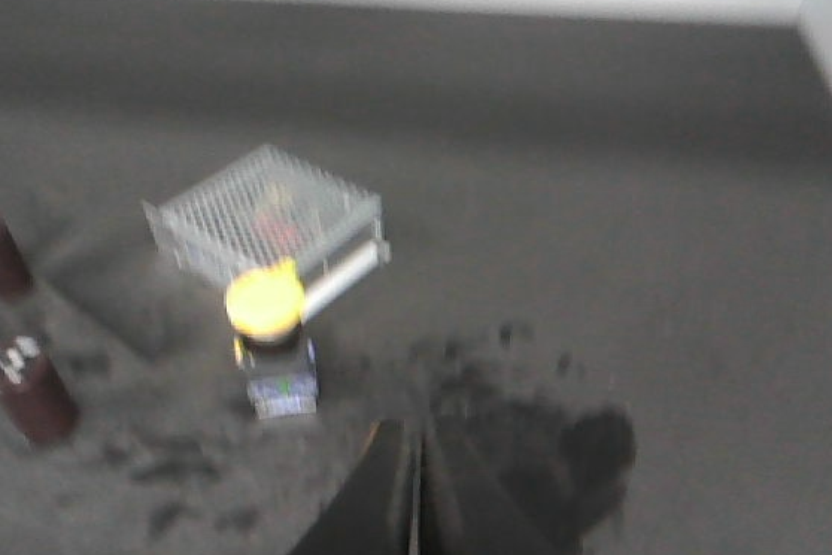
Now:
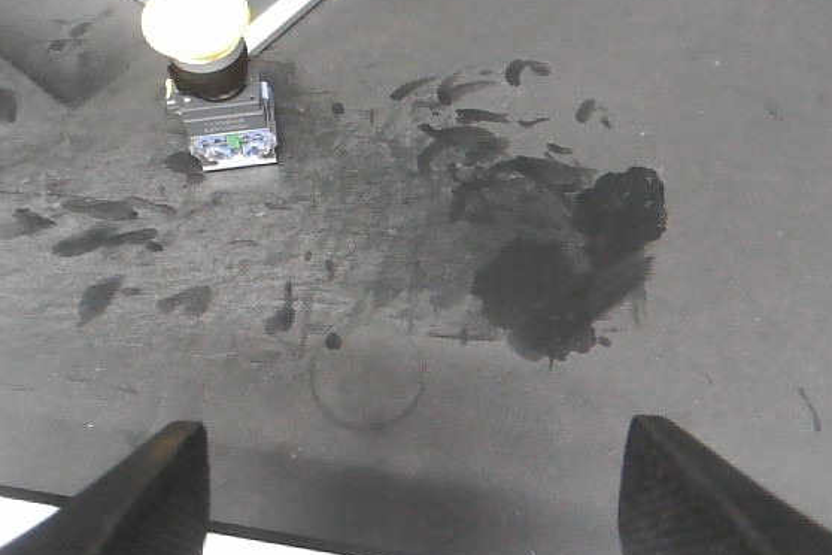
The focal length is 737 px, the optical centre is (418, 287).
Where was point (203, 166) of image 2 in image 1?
[257, 409]
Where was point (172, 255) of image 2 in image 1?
[227, 482]
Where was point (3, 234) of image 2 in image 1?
[91, 466]
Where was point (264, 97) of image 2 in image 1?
[310, 357]
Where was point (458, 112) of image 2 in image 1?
[462, 365]
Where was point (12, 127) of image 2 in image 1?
[106, 382]
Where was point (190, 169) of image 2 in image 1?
[246, 413]
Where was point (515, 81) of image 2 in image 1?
[506, 342]
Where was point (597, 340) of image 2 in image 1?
[584, 552]
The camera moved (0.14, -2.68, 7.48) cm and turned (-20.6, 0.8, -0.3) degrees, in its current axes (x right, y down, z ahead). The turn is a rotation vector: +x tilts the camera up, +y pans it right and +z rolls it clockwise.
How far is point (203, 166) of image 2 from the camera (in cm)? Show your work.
Same point in image 1: (257, 409)
Lens distortion: small
Corrected for the turn = (257, 409) rotated by (20.6, -0.8, 0.3) degrees = (245, 140)
Disparity in x = 245 − 203 = 42 px
Pixels from centre = 245 − 418 = -173 px
Depth = (focal length × move right − pixels from centre × move ahead) ÷ disparity = (737 × 0.14 − (-173) × 7.48) ÷ 42 = (103.18 − (-1294.04)) ÷ 42 = 1397.22 ÷ 42 = 33.3 cm
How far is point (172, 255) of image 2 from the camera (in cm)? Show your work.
Same point in image 1: (227, 482)
Lens distortion: small
Corrected for the turn = (227, 482) rotated by (20.6, -0.8, 0.3) degrees = (221, 212)
Disparity in x = 221 − 172 = 49 px
Pixels from centre = 221 − 418 = -197 px
Depth = (focal length × move right − pixels from centre × move ahead) ÷ disparity = (737 × 0.14 − (-197) × 7.48) ÷ 49 = (103.18 − (-1473.56)) ÷ 49 = 1576.74 ÷ 49 = 32.2 cm
